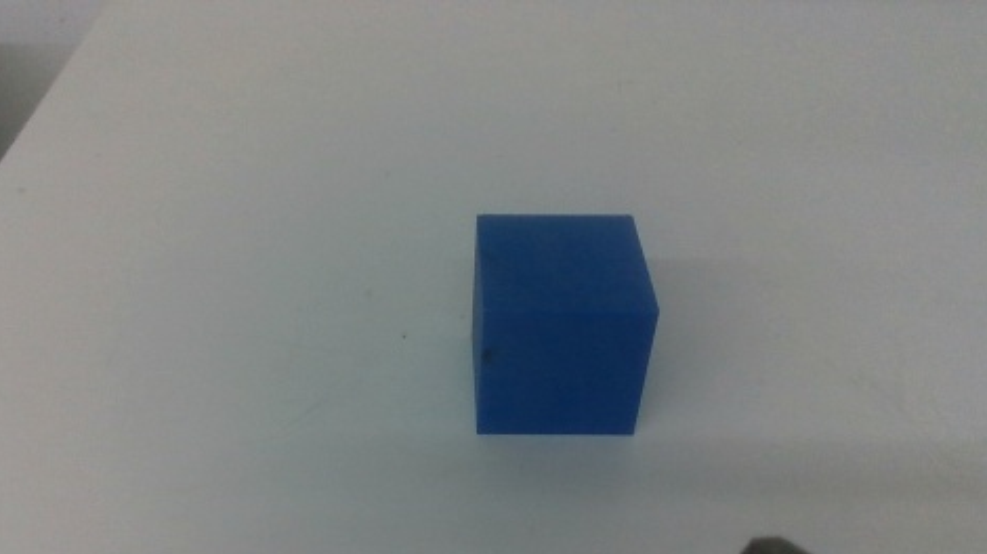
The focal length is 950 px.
how wide would u say the blue cube is
Tell me briefly.
Answer:
About 0.049 m.
